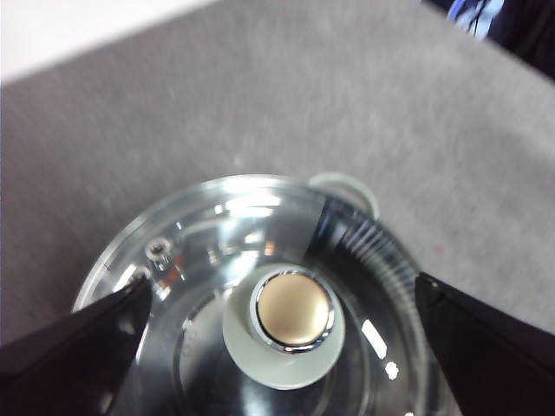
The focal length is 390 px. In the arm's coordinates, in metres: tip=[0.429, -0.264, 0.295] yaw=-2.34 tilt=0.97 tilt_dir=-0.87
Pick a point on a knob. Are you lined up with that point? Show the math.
Knob: at (294, 311)
Going straight down, the gripper lands at: (258, 362)
Offset right in the picture ≈ 0.016 m
Offset up in the picture ≈ 0.021 m
Picture right, in the arm's axes = (cos(yaw), sin(yaw)) = (cos(-2.34), sin(-2.34)) = (-0.696, -0.718)
Picture up, in the arm's axes = (-sin(yaw), cos(yaw)) = (0.718, -0.696)
Move = offset right · picture right + offset up · picture up = 0.016 · (-0.696, -0.718) + 0.021 · (0.718, -0.696) = (0.004, -0.026) m
Goal = tip + move = (0.429, -0.264) + (0.004, -0.026) = (0.433, -0.290) m
Length of the move = √(0.004² + (-0.026)²) = 0.026 m
Lined up (within 0.02 m)? 0.026 ≥ 0.02, so no
